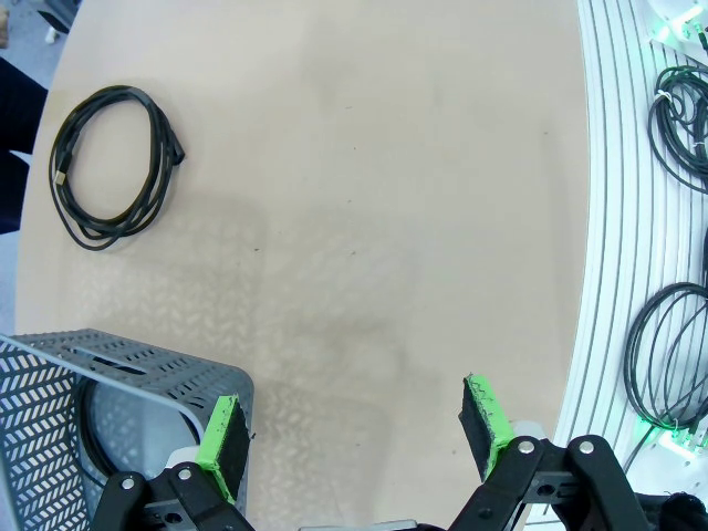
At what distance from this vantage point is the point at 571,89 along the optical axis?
319mm

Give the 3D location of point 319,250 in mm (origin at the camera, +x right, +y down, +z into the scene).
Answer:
(-28, -17, 332)

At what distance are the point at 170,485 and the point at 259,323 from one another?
0.840 feet

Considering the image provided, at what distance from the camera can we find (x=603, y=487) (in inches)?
2.70

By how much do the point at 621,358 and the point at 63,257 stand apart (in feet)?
2.304

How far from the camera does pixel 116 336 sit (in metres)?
0.337

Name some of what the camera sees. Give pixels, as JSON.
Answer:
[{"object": "cable", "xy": [112, 165]}]

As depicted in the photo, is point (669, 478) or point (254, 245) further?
point (669, 478)

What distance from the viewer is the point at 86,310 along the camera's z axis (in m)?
0.344

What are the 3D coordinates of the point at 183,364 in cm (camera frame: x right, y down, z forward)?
(-13.9, 7.7, 30.2)

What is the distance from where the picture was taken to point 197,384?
0.262m

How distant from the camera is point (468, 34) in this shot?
0.323 metres

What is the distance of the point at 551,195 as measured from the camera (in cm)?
32.2

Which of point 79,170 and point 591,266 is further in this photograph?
point 591,266

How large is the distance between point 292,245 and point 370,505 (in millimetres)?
251

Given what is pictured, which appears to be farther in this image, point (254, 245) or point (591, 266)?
point (591, 266)

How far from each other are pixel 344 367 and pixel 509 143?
0.796 ft

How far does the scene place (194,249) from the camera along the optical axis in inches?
13.27
